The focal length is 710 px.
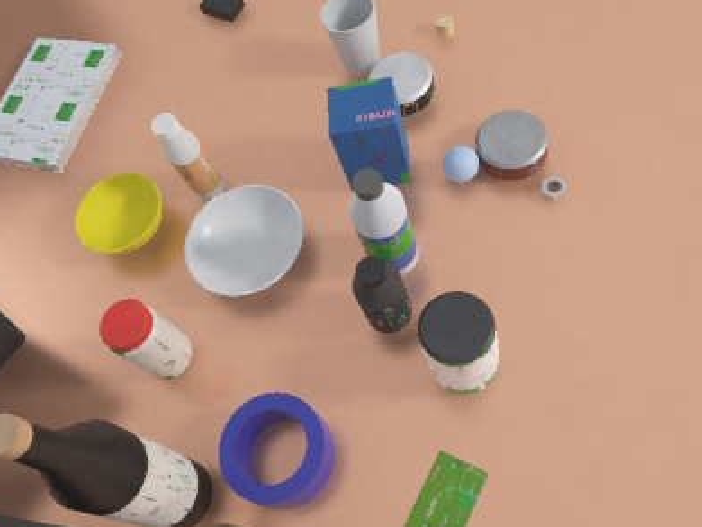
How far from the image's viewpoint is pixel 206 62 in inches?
41.17

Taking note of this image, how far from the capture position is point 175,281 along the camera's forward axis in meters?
0.89

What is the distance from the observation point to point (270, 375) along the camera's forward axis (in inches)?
31.87

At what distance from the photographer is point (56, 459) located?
1.799 feet

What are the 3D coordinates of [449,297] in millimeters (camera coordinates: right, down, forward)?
(94, 33, 685)

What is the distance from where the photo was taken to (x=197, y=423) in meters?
0.80

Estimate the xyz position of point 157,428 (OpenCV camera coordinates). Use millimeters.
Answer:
(-220, 187, 811)

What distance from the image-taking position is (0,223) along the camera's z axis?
3.264 ft

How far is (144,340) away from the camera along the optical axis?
2.448ft

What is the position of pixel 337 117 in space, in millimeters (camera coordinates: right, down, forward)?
(-15, -163, 793)

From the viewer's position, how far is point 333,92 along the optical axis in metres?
0.81

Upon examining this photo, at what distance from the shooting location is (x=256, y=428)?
768mm
